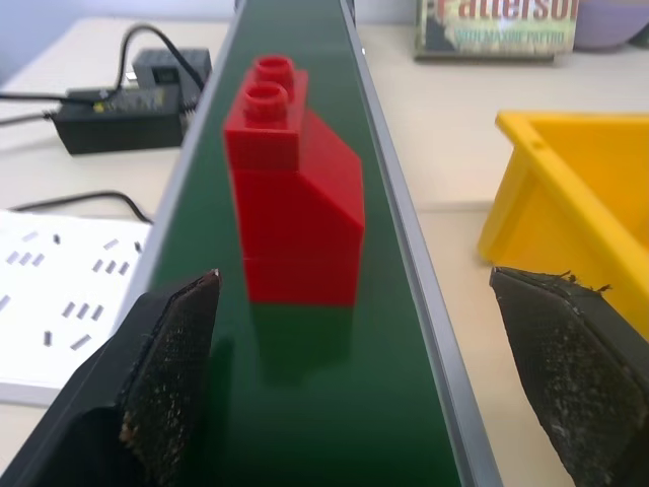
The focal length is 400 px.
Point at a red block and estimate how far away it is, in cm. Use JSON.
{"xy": [295, 183], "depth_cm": 9.1}
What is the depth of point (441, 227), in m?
0.244
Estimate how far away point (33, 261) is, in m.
0.190
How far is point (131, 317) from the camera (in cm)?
7.1
